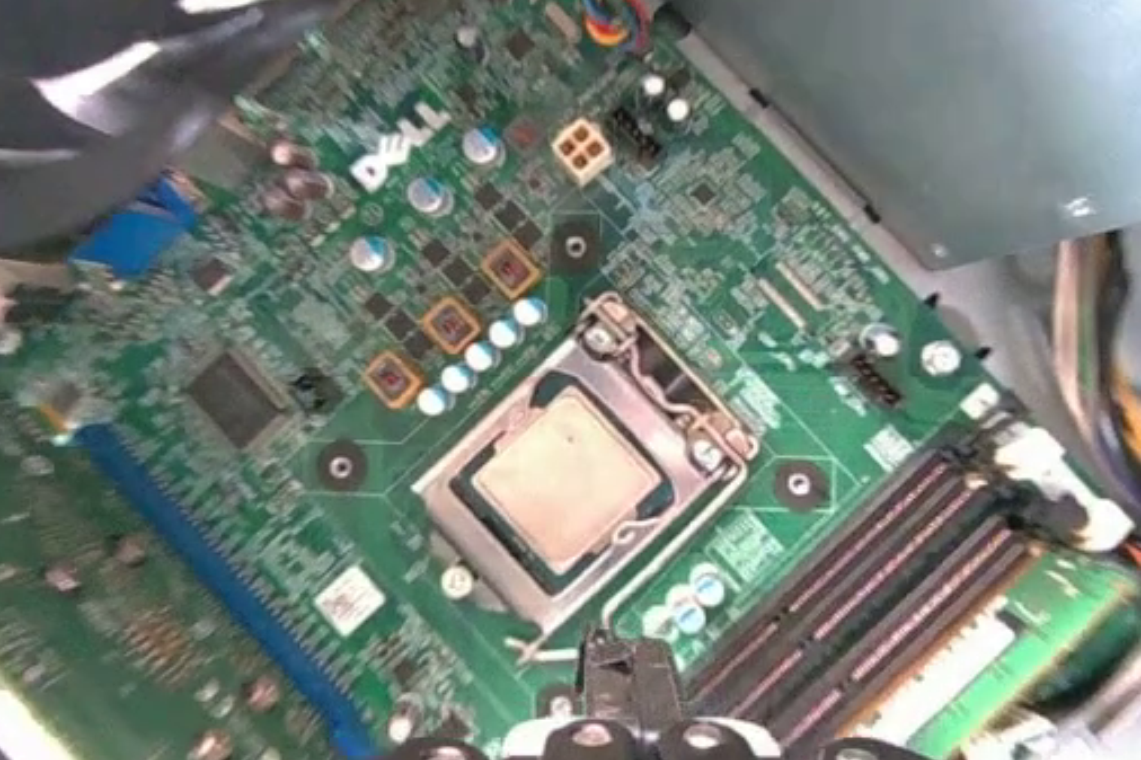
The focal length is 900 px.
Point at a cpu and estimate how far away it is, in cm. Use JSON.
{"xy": [562, 479], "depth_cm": 20.2}
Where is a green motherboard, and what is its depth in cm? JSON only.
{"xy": [312, 440], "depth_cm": 21.0}
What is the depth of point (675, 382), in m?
0.206
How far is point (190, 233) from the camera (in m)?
0.213
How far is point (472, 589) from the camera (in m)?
0.205
